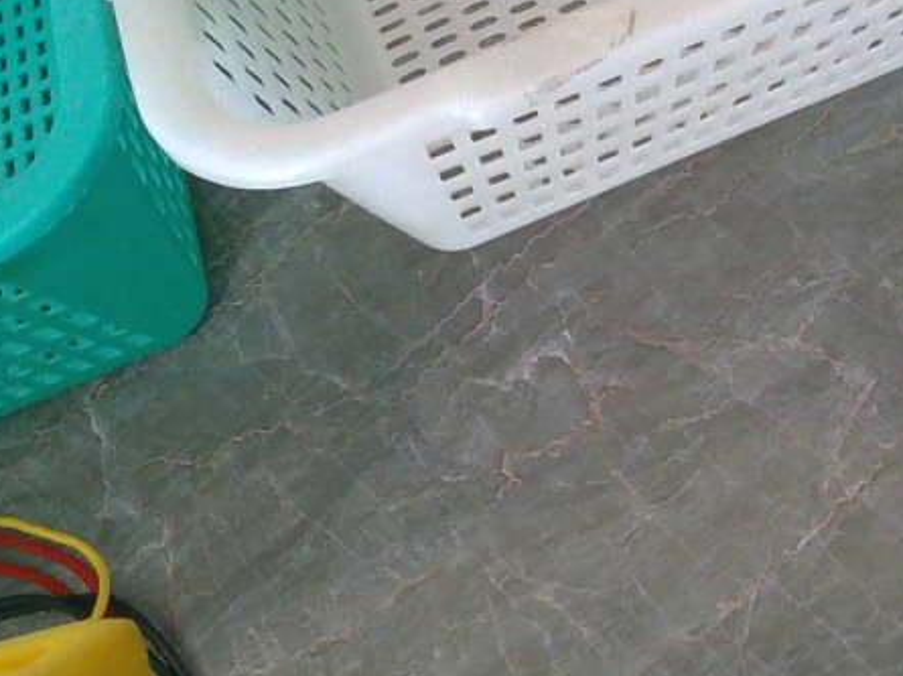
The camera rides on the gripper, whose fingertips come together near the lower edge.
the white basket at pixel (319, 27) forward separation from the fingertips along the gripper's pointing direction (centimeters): 22.0
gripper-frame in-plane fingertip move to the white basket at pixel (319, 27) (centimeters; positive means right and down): [-7.7, -5.7]
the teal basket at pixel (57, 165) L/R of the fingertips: left
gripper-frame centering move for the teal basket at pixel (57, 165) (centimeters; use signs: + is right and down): [-10.1, -3.8]
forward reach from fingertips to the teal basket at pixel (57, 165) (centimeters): 9.5
